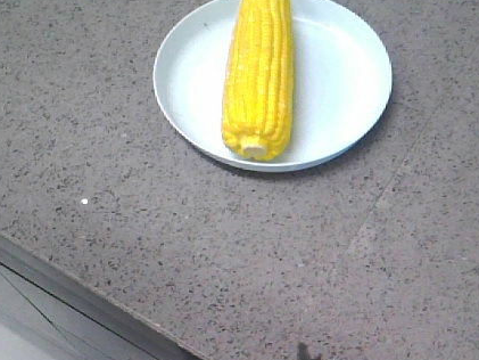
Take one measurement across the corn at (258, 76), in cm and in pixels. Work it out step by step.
Physical size ≈ 5.0 cm
Opposite edges: (225, 74), (294, 79)
Size in the image = √((294 - 225)² + (79 - 74)²) = 69 px
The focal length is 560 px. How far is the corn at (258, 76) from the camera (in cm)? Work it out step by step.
Depth = focal length · physical size / size in the image = 560 · 5.0 / 69 = 40.6 cm
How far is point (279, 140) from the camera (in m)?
0.390
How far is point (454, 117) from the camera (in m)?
0.444
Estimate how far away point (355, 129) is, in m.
0.423
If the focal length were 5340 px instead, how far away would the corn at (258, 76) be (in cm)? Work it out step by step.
Depth = focal length · physical size / size in the image = 5340 · 5.0 / 69 = 387.0 cm
